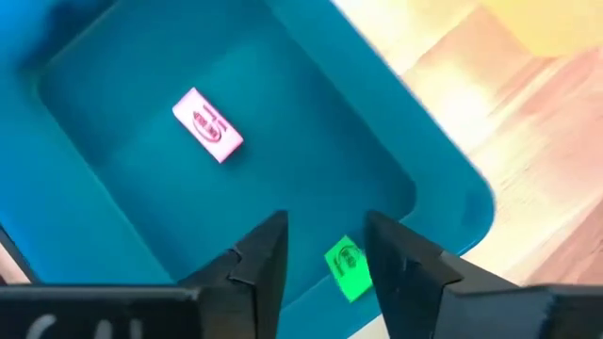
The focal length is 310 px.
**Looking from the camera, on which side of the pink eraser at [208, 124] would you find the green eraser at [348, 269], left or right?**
right

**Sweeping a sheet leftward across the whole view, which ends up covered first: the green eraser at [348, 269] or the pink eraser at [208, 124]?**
the green eraser

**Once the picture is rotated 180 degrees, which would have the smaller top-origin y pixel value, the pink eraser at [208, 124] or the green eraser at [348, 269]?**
the green eraser

